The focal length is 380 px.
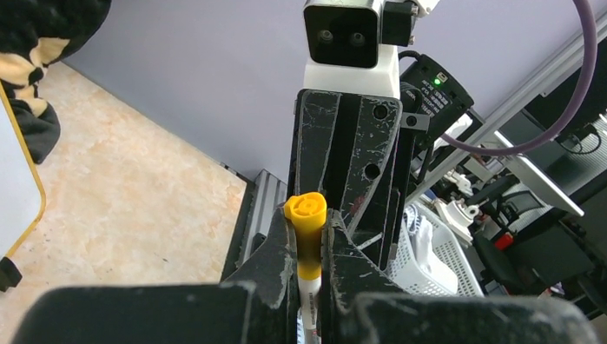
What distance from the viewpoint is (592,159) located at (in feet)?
14.032

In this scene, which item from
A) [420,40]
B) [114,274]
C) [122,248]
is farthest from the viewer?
[420,40]

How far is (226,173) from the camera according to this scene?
76.8 cm

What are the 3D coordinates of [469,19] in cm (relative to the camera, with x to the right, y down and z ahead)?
(30.7, -28.1, 67.9)

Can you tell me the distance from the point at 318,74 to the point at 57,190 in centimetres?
42.4

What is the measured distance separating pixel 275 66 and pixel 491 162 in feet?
2.158

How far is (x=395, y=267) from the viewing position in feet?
2.775

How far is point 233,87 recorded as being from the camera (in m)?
0.758

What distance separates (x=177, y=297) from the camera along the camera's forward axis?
0.113ft

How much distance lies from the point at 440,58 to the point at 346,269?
720mm

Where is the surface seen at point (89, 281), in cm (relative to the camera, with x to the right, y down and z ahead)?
(-24.5, 12.6, 43.2)

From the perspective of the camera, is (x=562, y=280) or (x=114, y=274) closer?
(x=114, y=274)

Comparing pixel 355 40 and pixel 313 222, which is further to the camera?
pixel 355 40

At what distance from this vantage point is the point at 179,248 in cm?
55.2

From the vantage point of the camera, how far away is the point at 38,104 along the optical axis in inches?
20.92

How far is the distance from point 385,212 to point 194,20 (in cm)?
61.8

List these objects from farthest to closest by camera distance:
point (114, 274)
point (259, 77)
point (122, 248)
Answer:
point (259, 77), point (122, 248), point (114, 274)

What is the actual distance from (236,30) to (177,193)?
318 millimetres

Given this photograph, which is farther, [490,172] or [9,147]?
[490,172]

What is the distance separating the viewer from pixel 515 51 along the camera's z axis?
711 millimetres

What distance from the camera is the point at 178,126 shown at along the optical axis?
2.635 feet

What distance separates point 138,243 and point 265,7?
0.456 meters

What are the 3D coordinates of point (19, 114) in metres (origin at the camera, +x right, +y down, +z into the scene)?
(-0.379, -0.077, 0.503)
